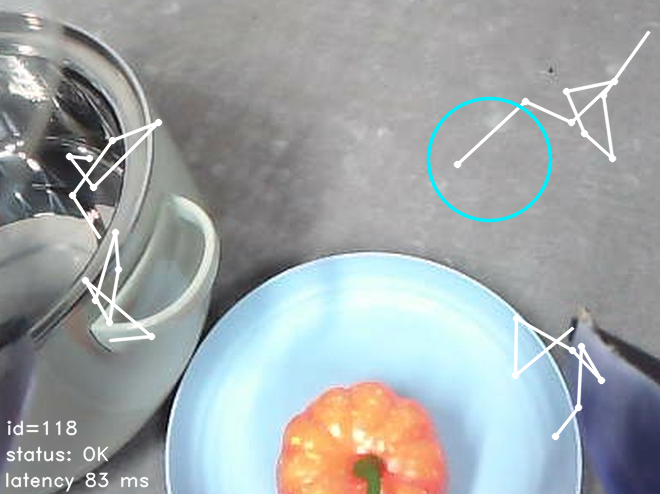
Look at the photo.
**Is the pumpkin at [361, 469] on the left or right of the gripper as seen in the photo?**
right

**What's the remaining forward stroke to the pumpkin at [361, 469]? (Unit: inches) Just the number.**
5.8

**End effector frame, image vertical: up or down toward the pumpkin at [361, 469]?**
down

